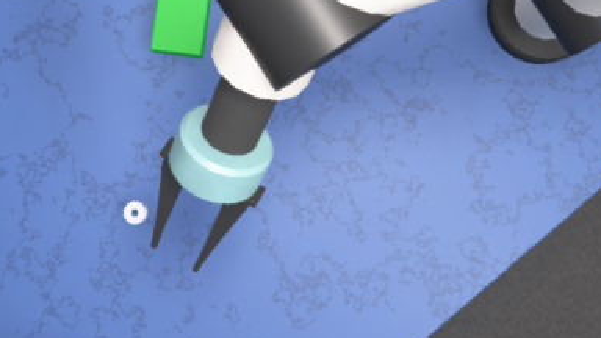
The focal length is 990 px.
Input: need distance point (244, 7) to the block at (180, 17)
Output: My estimate is 21.5 inches.
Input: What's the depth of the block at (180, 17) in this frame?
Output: Depth: 45.7 inches.
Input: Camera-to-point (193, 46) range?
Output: I'd say 45.8 inches.
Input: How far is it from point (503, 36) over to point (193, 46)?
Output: roughly 14.3 inches
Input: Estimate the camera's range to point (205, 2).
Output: Close to 45.8 inches.
